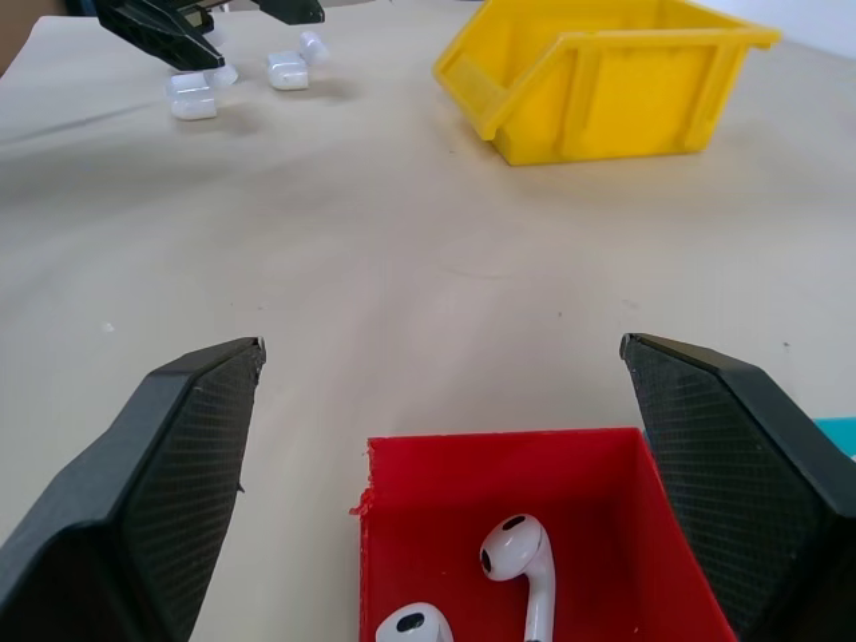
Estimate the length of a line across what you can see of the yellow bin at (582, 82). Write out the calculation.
Actual size ≈ 19.0 cm
Edges: (440, 82), (733, 82)
Size in pixels = 733 - 440 = 293 px
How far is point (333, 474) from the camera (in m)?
0.168
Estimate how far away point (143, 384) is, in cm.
7.3
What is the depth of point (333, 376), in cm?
19.9
